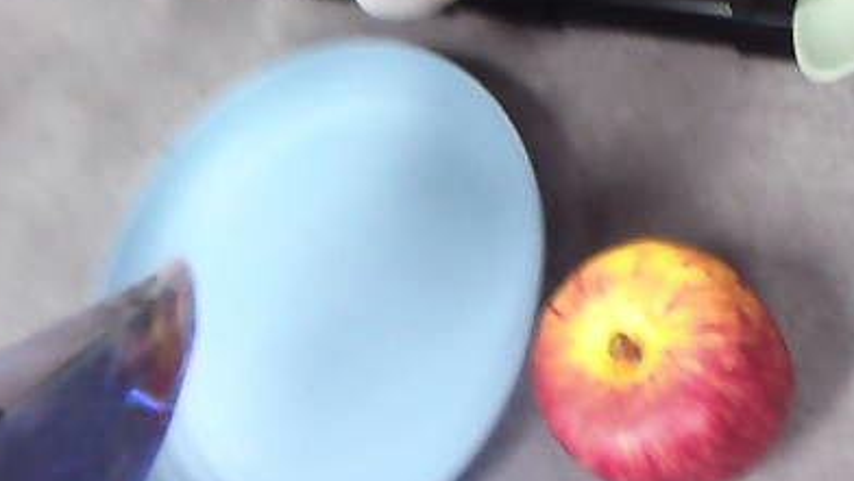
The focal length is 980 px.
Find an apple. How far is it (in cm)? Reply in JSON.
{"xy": [661, 358], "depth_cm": 26.9}
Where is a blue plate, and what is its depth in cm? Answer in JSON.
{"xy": [351, 205], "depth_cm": 40.8}
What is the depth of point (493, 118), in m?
0.379
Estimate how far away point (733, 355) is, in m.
0.265
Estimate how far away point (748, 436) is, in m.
0.266
